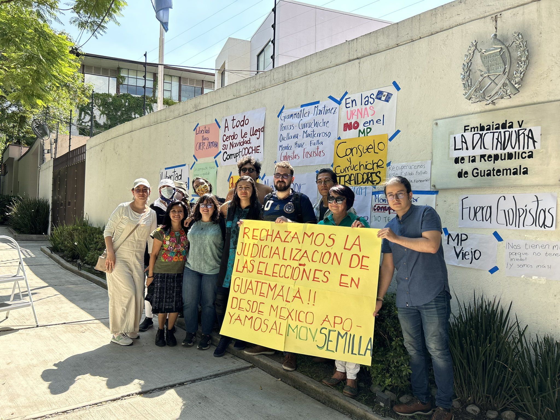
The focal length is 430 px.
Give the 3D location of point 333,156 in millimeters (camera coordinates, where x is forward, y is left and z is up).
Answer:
(5438, -682, 682)

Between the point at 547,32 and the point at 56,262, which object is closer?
the point at 547,32

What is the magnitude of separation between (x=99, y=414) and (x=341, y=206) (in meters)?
2.60

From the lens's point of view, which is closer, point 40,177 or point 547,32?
point 547,32

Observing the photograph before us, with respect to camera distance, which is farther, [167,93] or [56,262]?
[167,93]

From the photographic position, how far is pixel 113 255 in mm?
4883

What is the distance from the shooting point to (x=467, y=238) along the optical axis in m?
4.00

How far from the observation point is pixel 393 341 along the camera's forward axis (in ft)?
11.8

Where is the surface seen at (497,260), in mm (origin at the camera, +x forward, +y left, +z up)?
(3785, -1921, -448)

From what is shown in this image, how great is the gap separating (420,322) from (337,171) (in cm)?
248

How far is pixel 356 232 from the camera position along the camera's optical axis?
366 centimetres

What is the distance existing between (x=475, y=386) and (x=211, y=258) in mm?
2832

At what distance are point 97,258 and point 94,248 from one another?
1.84 ft

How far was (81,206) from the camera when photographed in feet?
49.3

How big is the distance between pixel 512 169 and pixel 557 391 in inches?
69.1

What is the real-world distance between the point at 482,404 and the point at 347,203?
1922 millimetres

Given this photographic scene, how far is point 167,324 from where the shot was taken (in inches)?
199

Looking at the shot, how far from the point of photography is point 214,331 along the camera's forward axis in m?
5.29

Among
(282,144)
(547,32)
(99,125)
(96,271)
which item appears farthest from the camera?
(99,125)

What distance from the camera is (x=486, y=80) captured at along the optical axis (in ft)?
12.8

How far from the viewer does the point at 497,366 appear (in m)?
3.32

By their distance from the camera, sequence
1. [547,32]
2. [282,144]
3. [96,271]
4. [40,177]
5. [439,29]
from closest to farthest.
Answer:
[547,32] < [439,29] < [282,144] < [96,271] < [40,177]

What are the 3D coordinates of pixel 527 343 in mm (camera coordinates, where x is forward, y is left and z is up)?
(3523, -2036, -1095)
